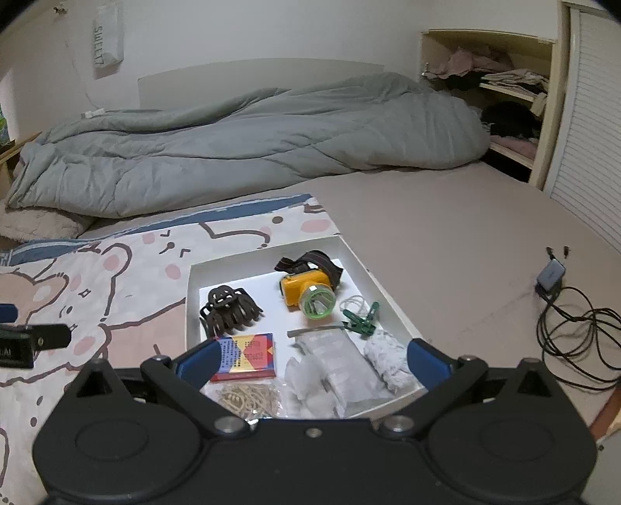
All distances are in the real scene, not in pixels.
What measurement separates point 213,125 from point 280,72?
456mm

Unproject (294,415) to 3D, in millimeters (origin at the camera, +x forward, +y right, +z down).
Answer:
(289, -24, 159)

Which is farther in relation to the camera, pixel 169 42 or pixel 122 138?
pixel 169 42

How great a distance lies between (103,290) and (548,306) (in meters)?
0.864

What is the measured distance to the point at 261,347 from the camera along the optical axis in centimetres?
35.3

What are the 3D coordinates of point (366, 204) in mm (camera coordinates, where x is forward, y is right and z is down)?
(720, 127, -165)

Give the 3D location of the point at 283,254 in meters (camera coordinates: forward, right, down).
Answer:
(0.493, -0.055, -0.026)

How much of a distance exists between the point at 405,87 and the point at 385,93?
0.406 ft

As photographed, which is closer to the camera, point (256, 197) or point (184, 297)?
point (184, 297)

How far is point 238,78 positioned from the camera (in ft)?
3.265

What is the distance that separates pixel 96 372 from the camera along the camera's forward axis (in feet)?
0.213

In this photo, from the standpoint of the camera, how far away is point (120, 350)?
0.354m

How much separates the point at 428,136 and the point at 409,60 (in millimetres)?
658

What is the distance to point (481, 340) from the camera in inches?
15.11

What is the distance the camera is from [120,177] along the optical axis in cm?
66.3

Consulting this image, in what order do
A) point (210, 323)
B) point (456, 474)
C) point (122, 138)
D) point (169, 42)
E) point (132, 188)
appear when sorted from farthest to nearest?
point (169, 42), point (122, 138), point (132, 188), point (210, 323), point (456, 474)

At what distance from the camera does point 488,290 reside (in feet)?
1.536

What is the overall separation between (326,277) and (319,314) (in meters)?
0.058

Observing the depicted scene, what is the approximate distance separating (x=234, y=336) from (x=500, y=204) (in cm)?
81.6

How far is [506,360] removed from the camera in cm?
35.0

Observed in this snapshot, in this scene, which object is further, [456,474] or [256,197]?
[256,197]

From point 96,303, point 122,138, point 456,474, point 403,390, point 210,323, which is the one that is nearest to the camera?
point 456,474

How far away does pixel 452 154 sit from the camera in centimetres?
91.3
